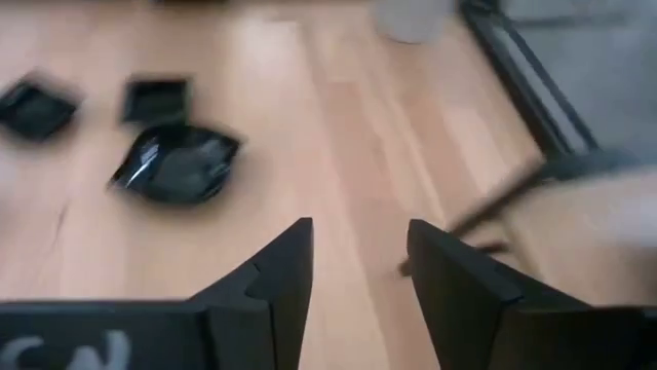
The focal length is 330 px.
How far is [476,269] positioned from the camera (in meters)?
0.071

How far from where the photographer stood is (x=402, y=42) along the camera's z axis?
0.436m

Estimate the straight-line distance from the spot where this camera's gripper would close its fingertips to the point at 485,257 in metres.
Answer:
0.041

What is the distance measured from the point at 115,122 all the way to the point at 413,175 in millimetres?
303

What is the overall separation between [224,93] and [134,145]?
0.367ft

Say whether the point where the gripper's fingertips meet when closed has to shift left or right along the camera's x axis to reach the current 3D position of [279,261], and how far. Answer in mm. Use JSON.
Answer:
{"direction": "left", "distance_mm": 21}

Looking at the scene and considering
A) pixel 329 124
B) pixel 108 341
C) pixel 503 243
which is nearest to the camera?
pixel 108 341

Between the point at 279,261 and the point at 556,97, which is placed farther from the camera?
the point at 556,97

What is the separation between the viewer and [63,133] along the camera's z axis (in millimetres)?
315

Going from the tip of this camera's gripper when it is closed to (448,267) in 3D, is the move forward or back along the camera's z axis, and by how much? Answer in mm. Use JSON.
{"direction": "back", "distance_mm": 32}

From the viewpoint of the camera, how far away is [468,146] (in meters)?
0.370

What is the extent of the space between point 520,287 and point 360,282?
9.12 inches

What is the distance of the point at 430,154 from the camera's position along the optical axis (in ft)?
1.177

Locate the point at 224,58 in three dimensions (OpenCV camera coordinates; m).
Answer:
(-0.119, -0.148, 0.386)

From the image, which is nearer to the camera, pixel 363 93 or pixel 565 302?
pixel 565 302

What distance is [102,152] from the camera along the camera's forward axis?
1.019ft

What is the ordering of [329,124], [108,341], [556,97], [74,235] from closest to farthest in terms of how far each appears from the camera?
[108,341] → [74,235] → [329,124] → [556,97]

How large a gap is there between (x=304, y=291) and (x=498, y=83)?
43.0 cm

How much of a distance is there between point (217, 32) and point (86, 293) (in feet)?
1.027

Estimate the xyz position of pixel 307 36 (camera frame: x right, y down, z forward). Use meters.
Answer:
(-0.025, -0.188, 0.421)

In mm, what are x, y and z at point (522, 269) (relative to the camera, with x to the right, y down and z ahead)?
(93, 40, 158)

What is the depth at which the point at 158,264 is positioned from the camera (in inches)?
10.68

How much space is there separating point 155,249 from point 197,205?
0.050 m

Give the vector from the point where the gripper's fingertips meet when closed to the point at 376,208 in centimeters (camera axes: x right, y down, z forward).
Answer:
(3.7, 0.3, 21.2)

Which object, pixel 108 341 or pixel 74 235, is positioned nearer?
pixel 108 341

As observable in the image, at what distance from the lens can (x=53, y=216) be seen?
27.8 cm

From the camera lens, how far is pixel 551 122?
1.254 feet
